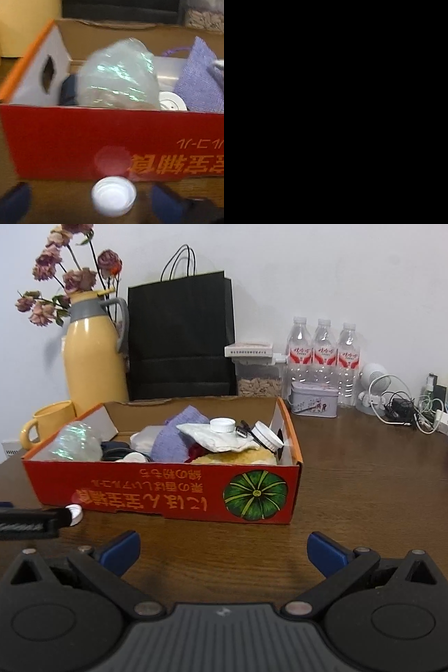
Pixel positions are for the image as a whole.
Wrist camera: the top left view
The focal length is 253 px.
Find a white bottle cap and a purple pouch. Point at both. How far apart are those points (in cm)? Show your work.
White bottle cap: at (113, 200), depth ≈ 16.7 cm
Purple pouch: at (204, 82), depth ≈ 24.7 cm
Difference in the image plane ≈ 14.2 cm
Depth difference = 24.7 - 16.7 = 8.0 cm
Total distance = √(difference in the image plane² + depth difference²) = √(14.2² + 8.0²) = 16.3 cm
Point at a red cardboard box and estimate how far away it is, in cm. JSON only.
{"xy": [160, 148], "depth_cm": 16.4}
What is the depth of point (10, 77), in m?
0.176
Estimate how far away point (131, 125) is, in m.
0.152
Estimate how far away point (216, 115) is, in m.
0.145
